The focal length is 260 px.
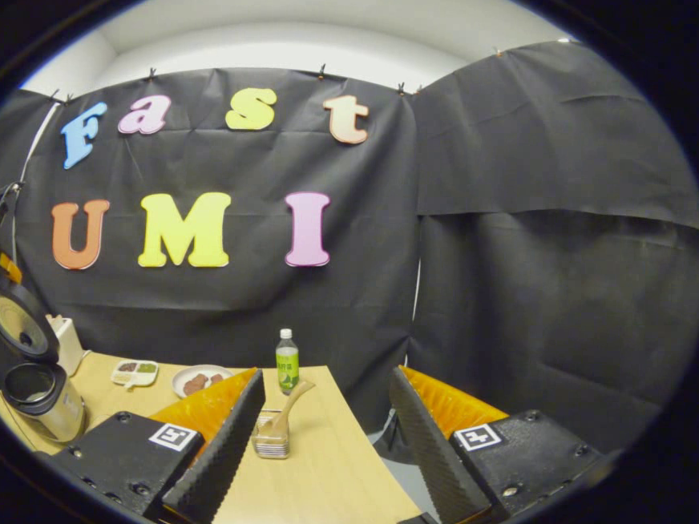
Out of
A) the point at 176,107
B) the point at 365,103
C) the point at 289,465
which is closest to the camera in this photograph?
the point at 289,465

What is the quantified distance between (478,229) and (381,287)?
46.1cm

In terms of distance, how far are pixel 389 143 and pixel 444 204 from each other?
407 mm

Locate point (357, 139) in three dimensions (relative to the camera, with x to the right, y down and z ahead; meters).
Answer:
(0.044, -0.598, 0.993)

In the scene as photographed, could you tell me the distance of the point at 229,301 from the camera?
2.792 feet

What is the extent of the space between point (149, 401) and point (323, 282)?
775 mm

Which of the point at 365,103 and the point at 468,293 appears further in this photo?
the point at 365,103

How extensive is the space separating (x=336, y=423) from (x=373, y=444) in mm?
1001

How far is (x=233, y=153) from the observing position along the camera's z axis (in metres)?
0.823

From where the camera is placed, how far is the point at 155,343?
73.4cm

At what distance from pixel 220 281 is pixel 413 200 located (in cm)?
85.8

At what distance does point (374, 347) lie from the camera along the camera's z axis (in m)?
1.034

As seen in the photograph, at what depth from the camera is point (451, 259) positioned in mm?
900

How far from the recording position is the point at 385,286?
40.81 inches

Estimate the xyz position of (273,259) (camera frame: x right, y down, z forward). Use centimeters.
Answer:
(-27.5, -1.3, 90.6)

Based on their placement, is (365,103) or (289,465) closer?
(289,465)

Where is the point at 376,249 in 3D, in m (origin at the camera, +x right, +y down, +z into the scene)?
(0.109, -0.057, 1.031)

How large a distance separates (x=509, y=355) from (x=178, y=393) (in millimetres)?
976

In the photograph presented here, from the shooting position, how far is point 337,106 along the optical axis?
0.955 m

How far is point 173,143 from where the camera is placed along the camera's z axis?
71.5cm

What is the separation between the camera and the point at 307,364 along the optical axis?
960mm

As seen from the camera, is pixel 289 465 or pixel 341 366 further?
pixel 341 366

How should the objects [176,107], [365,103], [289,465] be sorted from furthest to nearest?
[365,103], [176,107], [289,465]
